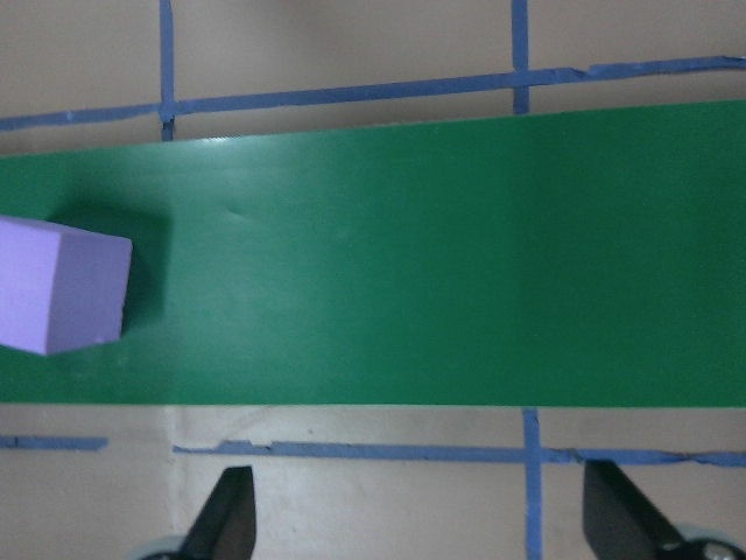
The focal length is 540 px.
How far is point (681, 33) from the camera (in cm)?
32.8
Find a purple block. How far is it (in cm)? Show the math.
Location: (58, 286)
Edges: (52, 353), (67, 227)
Apparent size = √((67 − 52)² + (353 − 227)²) = 127 px
Real size ≈ 6.5 cm
Depth = focal length × real size / apparent size = 540 × 6.5 / 127 = 27.6 cm
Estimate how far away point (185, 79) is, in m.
0.38
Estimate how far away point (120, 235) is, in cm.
31.6
